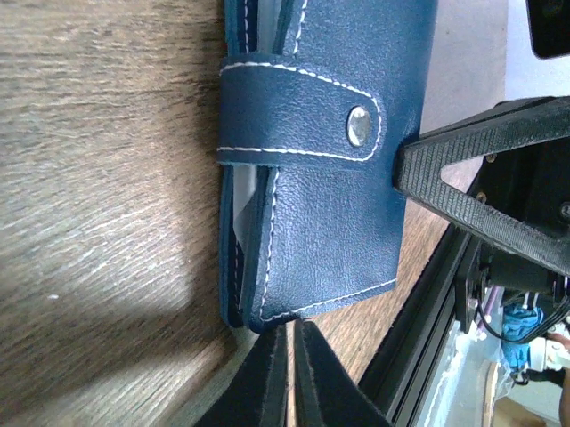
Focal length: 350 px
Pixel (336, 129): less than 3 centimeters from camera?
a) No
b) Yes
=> a
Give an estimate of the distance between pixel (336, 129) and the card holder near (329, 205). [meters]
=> 0.020 meters
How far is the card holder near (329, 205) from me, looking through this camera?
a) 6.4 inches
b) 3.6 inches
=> b
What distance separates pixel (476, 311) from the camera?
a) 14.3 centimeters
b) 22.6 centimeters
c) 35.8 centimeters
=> c
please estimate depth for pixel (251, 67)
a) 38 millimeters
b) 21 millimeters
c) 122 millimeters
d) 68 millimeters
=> d
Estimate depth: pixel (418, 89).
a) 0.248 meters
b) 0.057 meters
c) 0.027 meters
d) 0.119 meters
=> d
